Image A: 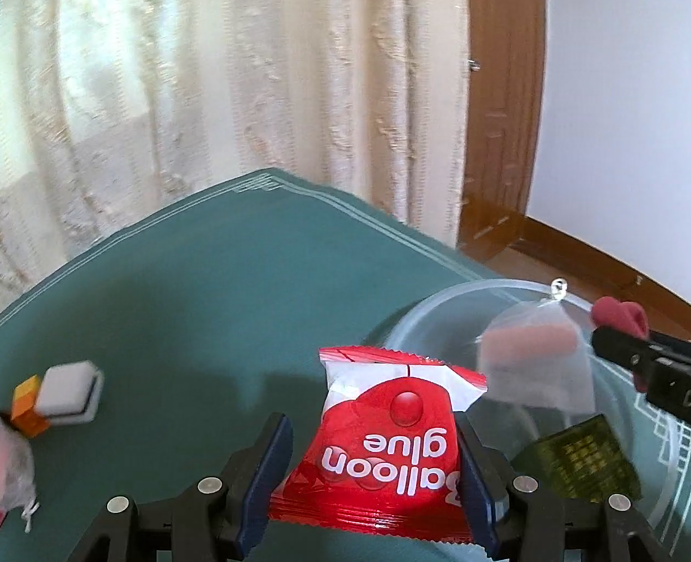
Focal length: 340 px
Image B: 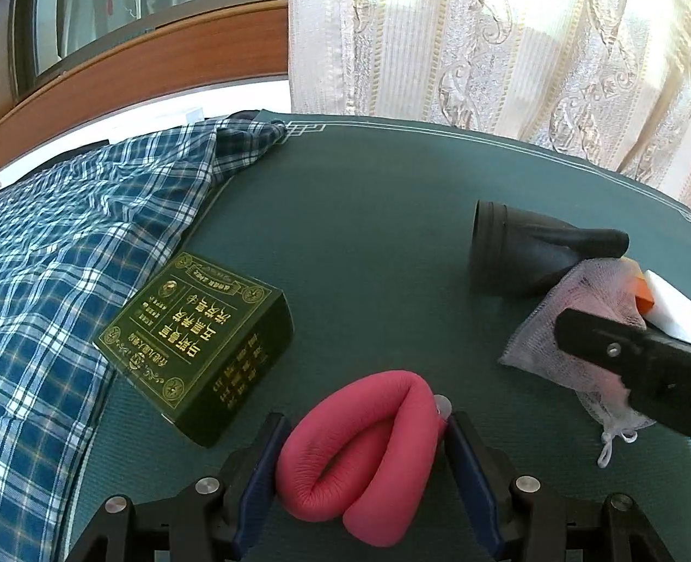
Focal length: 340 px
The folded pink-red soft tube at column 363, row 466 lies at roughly 9.1 cm from the camera.
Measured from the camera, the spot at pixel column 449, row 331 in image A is 24.1 cm away.
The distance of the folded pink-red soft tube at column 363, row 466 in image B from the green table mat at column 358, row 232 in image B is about 15.6 cm.
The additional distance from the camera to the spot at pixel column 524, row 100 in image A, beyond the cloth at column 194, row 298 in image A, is 89.9 cm.
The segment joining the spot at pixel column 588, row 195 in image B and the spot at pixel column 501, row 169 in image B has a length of 11.1 cm.
